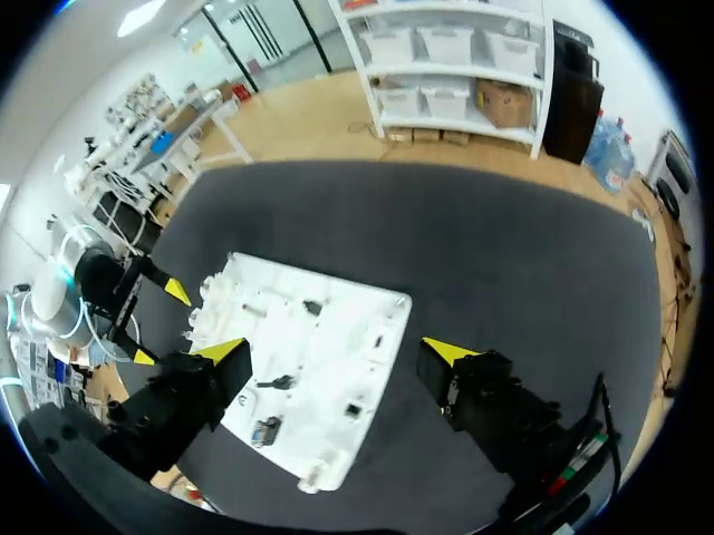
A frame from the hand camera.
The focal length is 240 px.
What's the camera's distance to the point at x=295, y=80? 102.0 in
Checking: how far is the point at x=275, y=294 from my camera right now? 11.9 in
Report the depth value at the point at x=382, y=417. 7.9 in
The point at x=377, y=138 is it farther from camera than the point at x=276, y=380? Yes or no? yes
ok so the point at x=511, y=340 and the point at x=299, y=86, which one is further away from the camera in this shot the point at x=299, y=86
